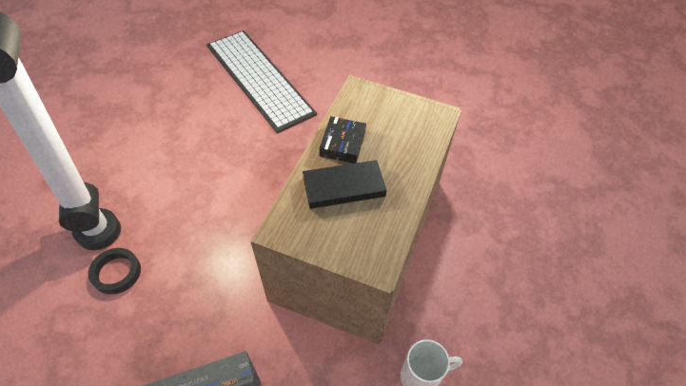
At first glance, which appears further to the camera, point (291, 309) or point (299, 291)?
point (291, 309)

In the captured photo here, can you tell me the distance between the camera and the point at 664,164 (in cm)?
133.8

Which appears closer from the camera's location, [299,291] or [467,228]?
[299,291]

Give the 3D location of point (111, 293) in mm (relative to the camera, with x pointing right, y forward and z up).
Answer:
(-505, 1089, -220)

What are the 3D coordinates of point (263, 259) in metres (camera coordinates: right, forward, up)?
(-0.147, 0.910, -0.122)

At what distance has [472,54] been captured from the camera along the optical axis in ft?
5.21

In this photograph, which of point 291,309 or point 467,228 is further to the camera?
point 467,228

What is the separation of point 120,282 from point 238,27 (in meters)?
0.94

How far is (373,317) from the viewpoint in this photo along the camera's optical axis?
926 millimetres

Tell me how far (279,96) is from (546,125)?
78.2cm

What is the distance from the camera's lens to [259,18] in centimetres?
166.7

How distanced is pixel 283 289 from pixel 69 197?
1.547 feet

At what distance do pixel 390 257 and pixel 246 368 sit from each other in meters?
0.30

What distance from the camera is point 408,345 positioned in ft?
3.40

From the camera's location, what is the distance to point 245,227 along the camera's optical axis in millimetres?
1198

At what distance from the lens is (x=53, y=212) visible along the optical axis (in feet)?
3.98

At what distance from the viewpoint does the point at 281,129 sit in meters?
1.37
